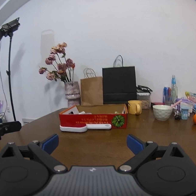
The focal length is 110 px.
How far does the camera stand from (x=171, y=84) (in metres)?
0.807

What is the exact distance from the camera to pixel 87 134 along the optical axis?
452 mm

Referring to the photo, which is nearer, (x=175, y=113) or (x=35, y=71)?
(x=175, y=113)

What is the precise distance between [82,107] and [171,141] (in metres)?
0.576

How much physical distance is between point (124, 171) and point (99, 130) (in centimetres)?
44.4

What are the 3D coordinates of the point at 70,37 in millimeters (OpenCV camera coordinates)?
(-270, -612, 986)

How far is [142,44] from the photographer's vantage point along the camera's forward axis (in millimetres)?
829

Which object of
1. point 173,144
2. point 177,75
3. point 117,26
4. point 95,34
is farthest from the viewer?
point 95,34

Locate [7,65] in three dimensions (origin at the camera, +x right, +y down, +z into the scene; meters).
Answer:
(-1.440, -0.577, 1.303)

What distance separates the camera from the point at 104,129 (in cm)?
48.9

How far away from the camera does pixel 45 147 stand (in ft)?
0.288

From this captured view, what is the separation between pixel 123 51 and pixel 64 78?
0.557 meters

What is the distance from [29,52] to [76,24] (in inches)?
27.00

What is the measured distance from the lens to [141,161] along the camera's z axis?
0.193ft

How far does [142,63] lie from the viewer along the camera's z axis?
0.858 metres

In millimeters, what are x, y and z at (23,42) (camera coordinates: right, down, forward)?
(-1008, -795, 1158)

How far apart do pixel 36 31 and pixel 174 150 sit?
158.7 cm

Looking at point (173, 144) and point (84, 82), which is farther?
point (84, 82)

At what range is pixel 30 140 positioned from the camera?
15.42 inches

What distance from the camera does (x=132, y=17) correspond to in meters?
0.803

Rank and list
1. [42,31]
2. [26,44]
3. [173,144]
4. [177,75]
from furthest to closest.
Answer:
[26,44] → [42,31] → [177,75] → [173,144]

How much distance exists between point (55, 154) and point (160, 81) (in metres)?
0.909

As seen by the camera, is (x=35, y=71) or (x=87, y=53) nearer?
(x=87, y=53)
